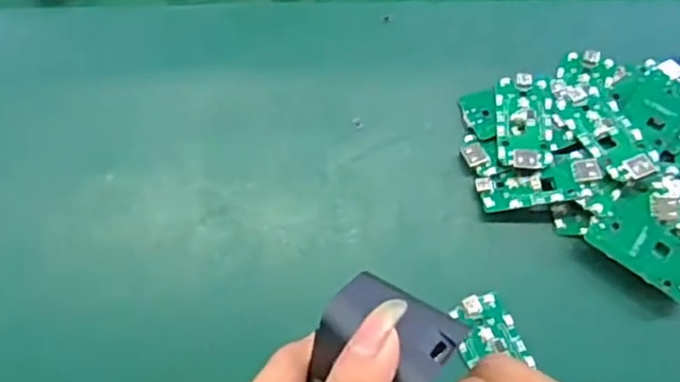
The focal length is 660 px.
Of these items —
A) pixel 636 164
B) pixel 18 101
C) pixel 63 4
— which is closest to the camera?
pixel 636 164

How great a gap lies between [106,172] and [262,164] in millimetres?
84

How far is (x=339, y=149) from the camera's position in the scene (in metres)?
0.37

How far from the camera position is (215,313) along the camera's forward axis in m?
0.34

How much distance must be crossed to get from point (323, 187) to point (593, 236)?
0.14 meters

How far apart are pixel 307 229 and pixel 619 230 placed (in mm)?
164

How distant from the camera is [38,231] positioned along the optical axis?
0.34 metres

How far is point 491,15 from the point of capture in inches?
16.88

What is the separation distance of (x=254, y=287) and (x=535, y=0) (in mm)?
273

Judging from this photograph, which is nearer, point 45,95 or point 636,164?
point 636,164

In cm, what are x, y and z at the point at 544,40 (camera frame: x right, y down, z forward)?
(13.1, -9.7, 41.7)

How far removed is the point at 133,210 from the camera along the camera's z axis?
0.35 m

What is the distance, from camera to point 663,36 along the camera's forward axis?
1.344ft

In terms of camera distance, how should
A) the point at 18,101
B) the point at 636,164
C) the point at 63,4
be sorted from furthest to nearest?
1. the point at 63,4
2. the point at 18,101
3. the point at 636,164

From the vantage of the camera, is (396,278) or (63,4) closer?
(396,278)

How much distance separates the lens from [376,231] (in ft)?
1.17

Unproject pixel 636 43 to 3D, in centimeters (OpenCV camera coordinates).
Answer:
(18.8, -9.4, 41.1)

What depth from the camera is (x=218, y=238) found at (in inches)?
13.65

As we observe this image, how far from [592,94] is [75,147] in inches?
11.59

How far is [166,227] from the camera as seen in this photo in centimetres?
34.7

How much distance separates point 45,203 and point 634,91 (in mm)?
333

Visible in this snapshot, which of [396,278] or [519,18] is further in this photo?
[519,18]

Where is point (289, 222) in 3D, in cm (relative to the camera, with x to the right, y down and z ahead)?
(-2.7, 1.6, 35.2)
